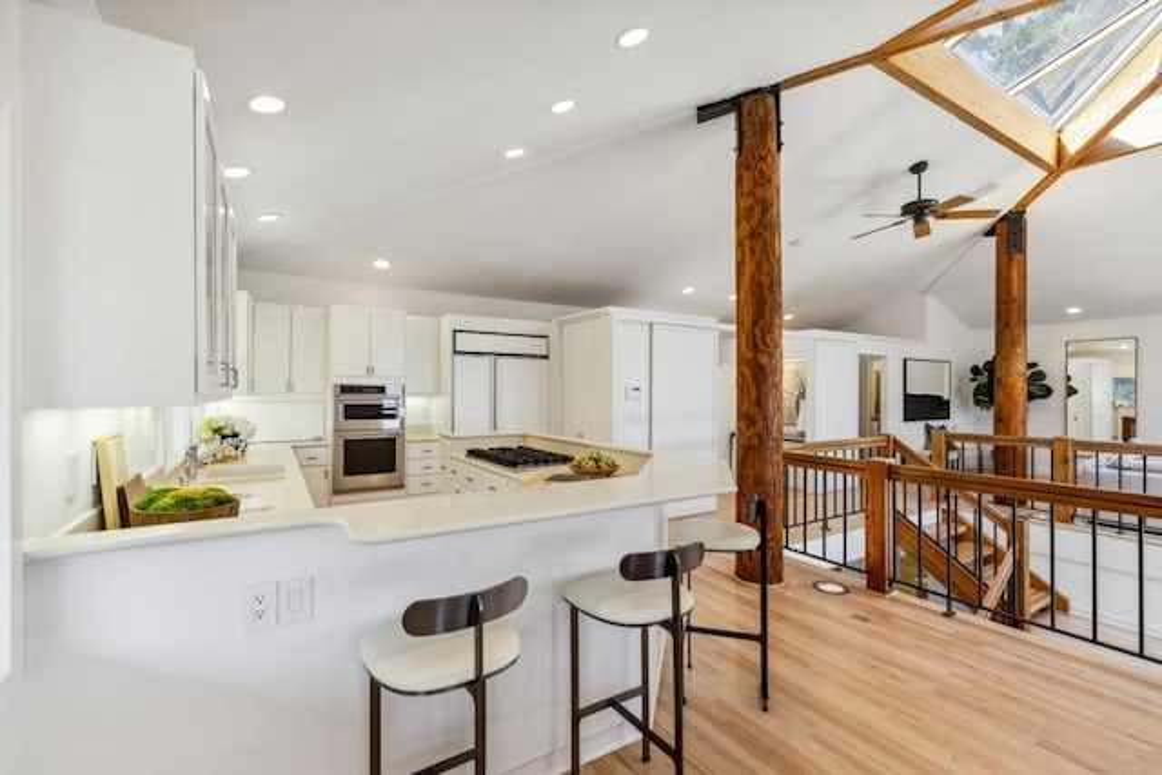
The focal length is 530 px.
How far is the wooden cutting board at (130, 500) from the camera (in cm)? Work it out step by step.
Edges: (131, 475), (139, 525)
True span ≈ 17.2 cm
Span in pixels = √((139 - 131)² + (525 - 475)²) = 51 px
Depth = focal length · true span / span in pixels = 530 · 17.2 / 51 = 178.7 cm
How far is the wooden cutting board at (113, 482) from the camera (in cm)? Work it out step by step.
Edges: (109, 435), (118, 529)
True span ≈ 31.0 cm
Span in pixels = √((118 - 109)² + (529 - 435)²) = 94 px
Depth = focal length · true span / span in pixels = 530 · 31.0 / 94 = 174.8 cm
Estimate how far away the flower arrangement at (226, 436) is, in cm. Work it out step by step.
Edges: (196, 433), (256, 433)
True span ≈ 37.3 cm
Span in pixels = 256 - 196 = 60 px
Depth = focal length · true span / span in pixels = 530 · 37.3 / 60 = 329.5 cm
